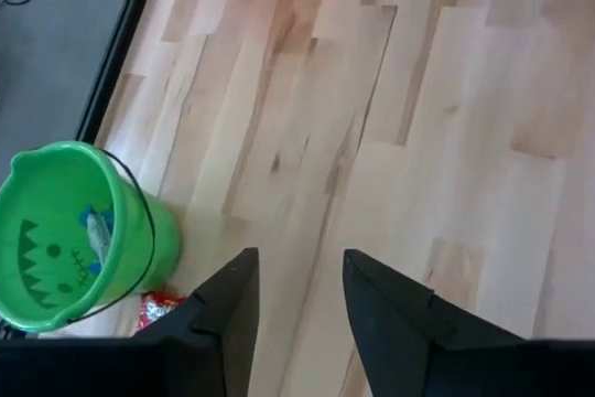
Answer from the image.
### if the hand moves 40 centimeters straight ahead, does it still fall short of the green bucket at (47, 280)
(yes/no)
No

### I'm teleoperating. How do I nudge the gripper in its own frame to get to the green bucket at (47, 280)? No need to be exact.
0.24 meters to the left, then 0.15 meters down, then 0.22 meters forward

